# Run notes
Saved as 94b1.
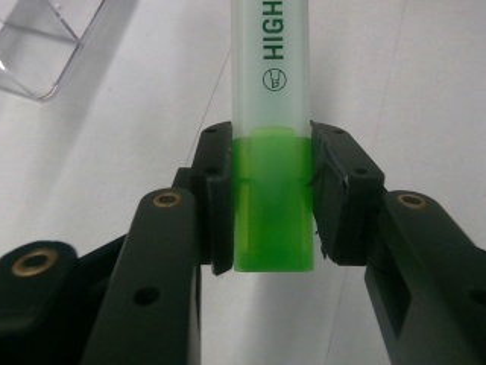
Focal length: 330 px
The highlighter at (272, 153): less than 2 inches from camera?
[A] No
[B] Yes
A
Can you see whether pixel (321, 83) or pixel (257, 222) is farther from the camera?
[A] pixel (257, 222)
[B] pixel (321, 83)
B
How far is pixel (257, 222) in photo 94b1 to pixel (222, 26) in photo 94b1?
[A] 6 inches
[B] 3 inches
A
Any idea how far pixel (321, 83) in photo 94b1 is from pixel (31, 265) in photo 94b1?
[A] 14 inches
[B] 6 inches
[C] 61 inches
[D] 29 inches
B
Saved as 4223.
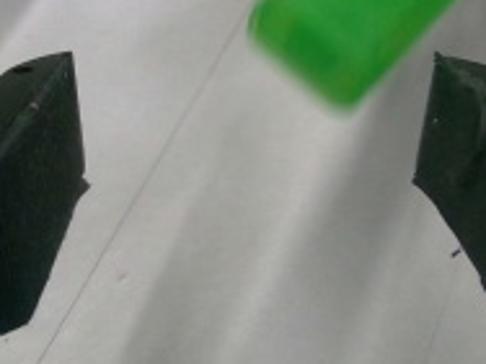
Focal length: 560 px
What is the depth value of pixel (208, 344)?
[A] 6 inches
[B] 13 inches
A
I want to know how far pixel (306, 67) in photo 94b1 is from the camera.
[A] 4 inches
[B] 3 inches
A
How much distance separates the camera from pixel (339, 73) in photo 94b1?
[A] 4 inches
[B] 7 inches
B
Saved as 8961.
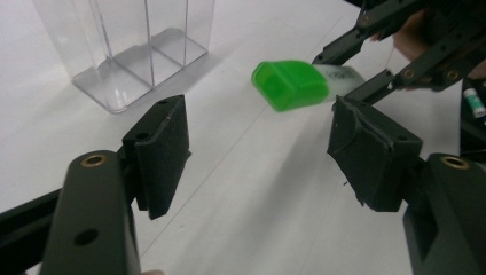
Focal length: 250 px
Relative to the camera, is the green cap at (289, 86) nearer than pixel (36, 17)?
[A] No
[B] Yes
B
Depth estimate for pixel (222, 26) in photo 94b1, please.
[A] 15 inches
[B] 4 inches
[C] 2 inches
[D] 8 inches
D
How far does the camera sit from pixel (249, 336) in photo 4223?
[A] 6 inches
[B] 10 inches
A
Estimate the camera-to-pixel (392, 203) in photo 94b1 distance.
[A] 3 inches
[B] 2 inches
A
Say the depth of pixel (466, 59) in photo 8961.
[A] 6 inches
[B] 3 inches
A
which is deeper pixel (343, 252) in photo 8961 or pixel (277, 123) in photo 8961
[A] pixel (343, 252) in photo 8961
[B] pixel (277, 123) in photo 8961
B
